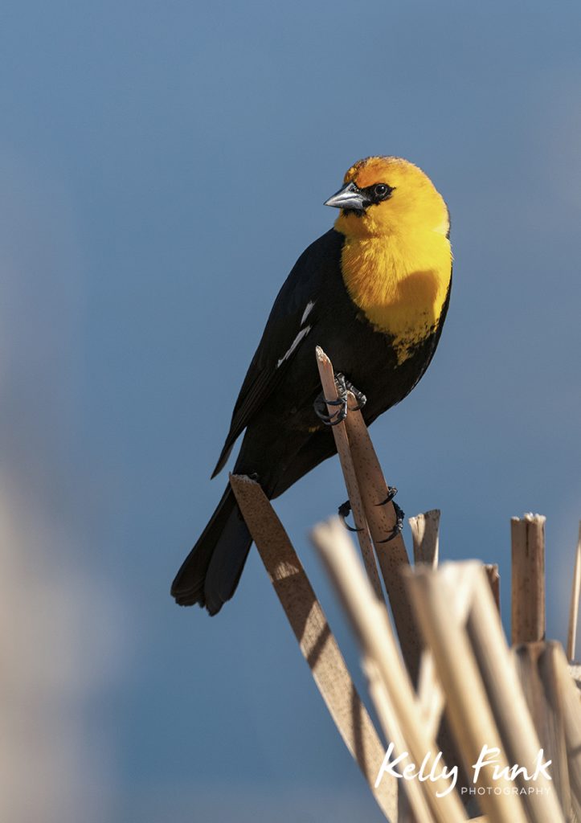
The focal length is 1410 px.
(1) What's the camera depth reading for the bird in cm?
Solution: 70.8 centimeters
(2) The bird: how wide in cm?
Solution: 8.2 centimeters
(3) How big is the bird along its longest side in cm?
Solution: 25.2 centimeters
